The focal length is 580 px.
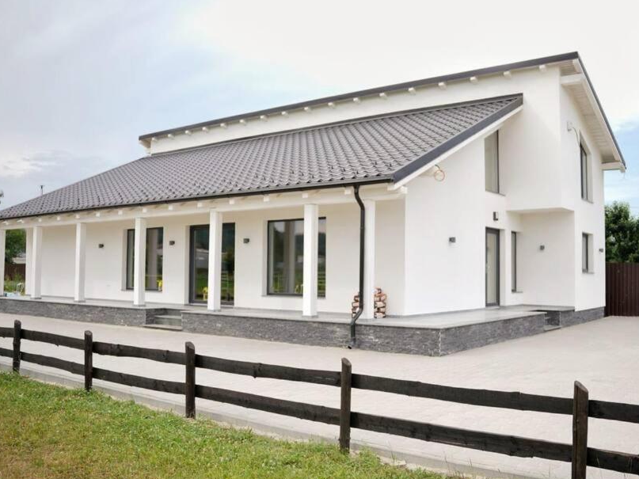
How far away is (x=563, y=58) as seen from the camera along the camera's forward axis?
46.1 ft

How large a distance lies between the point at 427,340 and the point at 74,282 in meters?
13.0

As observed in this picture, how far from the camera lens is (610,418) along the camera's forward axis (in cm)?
366

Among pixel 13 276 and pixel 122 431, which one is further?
pixel 13 276

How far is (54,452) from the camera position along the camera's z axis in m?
4.94

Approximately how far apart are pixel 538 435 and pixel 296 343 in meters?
6.48

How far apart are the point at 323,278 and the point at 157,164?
983 centimetres

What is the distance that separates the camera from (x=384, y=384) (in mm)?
4609

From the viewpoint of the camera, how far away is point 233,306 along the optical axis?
1446 cm

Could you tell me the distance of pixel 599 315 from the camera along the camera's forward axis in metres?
18.2

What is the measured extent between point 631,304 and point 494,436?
1780cm

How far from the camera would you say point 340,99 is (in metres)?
17.8

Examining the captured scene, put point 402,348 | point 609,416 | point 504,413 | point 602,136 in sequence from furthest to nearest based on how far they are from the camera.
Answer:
1. point 602,136
2. point 402,348
3. point 504,413
4. point 609,416

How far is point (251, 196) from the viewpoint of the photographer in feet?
40.0

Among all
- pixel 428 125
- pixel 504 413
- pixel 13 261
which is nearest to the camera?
pixel 504 413

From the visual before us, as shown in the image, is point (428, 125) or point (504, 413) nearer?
point (504, 413)

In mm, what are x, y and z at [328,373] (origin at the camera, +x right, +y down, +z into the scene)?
(75, 1127, 4926)

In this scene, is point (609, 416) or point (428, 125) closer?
point (609, 416)

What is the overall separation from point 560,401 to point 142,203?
39.7ft

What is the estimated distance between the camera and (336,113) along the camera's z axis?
18.1m

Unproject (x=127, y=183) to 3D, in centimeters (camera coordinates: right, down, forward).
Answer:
(-575, -169, 1787)

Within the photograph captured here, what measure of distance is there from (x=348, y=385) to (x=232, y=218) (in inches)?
403

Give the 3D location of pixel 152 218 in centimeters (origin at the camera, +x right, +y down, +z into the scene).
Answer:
(-449, -58, 1597)
